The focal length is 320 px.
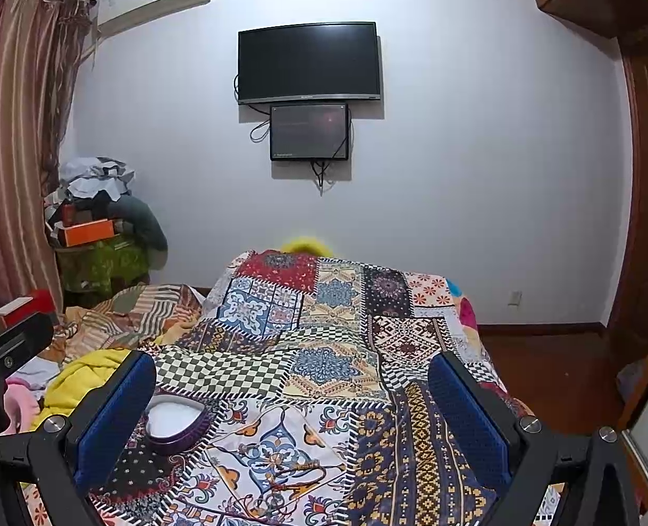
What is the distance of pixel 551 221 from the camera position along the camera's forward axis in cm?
154.5

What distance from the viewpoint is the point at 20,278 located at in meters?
1.220

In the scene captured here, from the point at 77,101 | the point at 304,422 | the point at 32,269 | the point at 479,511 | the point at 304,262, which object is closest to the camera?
the point at 479,511

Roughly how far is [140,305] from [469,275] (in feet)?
5.436

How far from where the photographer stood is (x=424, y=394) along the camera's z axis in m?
0.447

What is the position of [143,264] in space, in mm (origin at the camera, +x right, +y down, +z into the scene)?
(-1109, 10, 1780)

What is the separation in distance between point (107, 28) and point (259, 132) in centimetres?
145.1

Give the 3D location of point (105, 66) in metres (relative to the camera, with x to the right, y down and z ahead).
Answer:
(-1.448, -1.374, 1.534)

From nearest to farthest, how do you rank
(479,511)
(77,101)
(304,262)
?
(479,511)
(304,262)
(77,101)

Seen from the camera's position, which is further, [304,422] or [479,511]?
[304,422]

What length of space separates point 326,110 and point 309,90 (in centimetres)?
13.6

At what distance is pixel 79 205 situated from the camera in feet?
4.516

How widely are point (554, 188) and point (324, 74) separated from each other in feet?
4.659

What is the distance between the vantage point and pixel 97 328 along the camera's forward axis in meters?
0.875

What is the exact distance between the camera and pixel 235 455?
0.362 metres

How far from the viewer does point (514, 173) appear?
4.939ft

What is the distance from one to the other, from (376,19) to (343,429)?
180.9cm

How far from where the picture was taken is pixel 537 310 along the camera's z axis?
1714 millimetres

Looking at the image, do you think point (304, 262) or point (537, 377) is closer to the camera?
point (304, 262)

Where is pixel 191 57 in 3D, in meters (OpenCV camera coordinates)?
(-0.737, -1.209, 1.499)

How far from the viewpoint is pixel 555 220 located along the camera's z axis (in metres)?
1.540

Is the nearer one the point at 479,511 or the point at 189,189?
the point at 479,511

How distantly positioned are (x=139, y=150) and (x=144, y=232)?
0.533m
